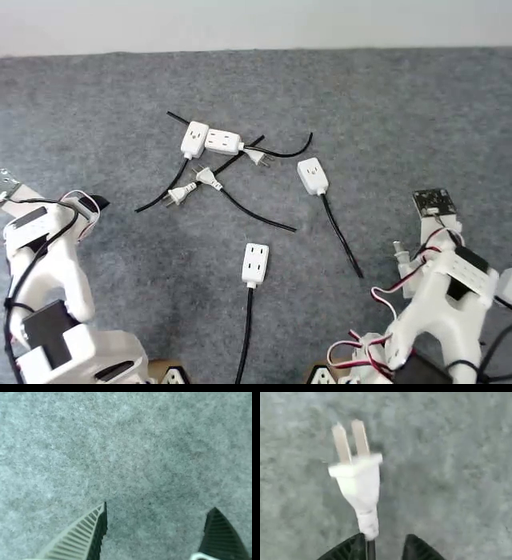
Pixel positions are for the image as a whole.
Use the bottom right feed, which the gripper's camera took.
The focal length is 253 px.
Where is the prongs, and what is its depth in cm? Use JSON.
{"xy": [360, 437], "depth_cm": 11.4}
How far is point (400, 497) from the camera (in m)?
0.13
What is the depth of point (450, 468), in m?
0.13
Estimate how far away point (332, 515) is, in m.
0.13
